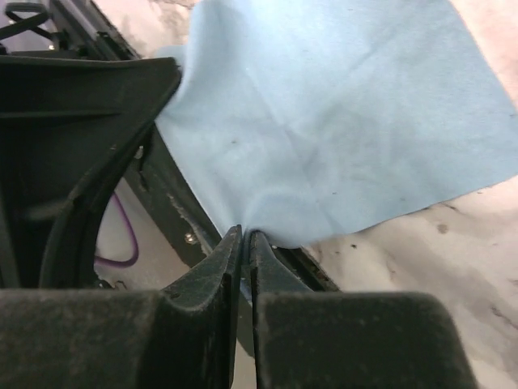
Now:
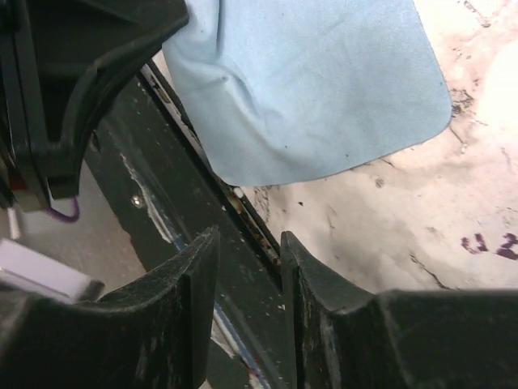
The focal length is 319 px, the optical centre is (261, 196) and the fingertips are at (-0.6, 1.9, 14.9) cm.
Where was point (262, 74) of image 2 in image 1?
[292, 115]
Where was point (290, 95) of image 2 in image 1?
[326, 135]
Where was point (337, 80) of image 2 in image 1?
[379, 118]
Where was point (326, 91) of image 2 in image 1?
[367, 130]
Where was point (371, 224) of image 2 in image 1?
[437, 272]
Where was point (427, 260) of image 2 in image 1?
[514, 315]
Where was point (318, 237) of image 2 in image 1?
[377, 280]
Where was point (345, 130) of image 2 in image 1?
[396, 172]
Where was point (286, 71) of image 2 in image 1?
[319, 110]
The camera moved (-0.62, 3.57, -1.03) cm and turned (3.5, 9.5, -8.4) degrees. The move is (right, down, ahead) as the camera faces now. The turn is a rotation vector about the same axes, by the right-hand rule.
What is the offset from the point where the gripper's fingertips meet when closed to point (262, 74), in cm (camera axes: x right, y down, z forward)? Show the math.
Match in image 1: (292, 115)
Lens distortion: small
With the camera's turn undone = (292, 115) rotated by (-3.5, -9.5, 8.4) degrees = (249, 137)
Disparity in y = 137 − 74 = 63 px
Pixels from centre = 137 − 196 = -59 px
Depth = (focal length × move down − pixels from centre × move ahead) ÷ disparity = (319 × 3.57 − (-59) × (-1.03)) ÷ 63 = (1138.83 − 60.77) ÷ 63 = 1078.06 ÷ 63 = 17.1 cm
Right of the camera = (x − centre x) × depth ÷ focal length = (262 − 261) × 17.1 ÷ 319 = 0.1 cm
Down from the camera = (y − centre y) × depth ÷ focal length = (74 − 196) × 17.1 ÷ 319 = -6.5 cm
Offset = (right, down, depth) − fingertips = (0.1, -6.5, 17.1) − (-0.6, 1.9, 14.9) = (0.7, -8.4, 2.2) cm
Between the fingers? no
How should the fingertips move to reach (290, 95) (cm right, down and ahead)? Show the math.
Match in image 1: (326, 135)
Lens distortion: small
With the camera's turn undone = (326, 135) rotated by (-3.5, -9.5, 8.4) degrees = (279, 162)
Disparity in y = 162 − 95 = 67 px
Pixels from centre = 162 − 196 = -34 px
Depth = (focal length × move down − pixels from centre × move ahead) ÷ disparity = (319 × 3.57 − (-34) × (-1.03)) ÷ 67 = (1138.83 − 35.02) ÷ 67 = 1103.81 ÷ 67 = 16.5 cm
Right of the camera = (x − centre x) × depth ÷ focal length = (290 − 261) × 16.5 ÷ 319 = 1.5 cm
Down from the camera = (y − centre y) × depth ÷ focal length = (95 − 196) × 16.5 ÷ 319 = -5.2 cm
Offset = (right, down, depth) − fingertips = (1.5, -5.2, 16.5) − (-0.6, 1.9, 14.9) = (2.1, -7.1, 1.6) cm
Between the fingers? no
